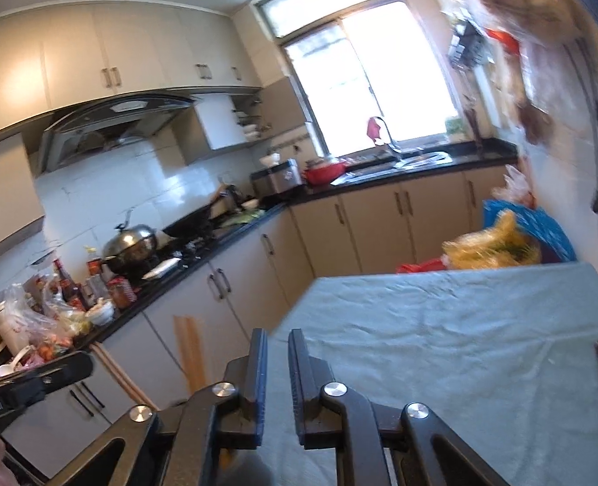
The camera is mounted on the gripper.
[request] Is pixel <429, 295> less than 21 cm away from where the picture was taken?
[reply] no
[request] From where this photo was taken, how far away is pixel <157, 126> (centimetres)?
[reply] 135.8
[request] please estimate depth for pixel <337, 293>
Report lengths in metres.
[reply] 0.597
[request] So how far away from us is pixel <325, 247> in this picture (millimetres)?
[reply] 1772
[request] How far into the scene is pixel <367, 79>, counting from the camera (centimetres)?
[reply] 170.1
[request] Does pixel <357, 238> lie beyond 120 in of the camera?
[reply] no
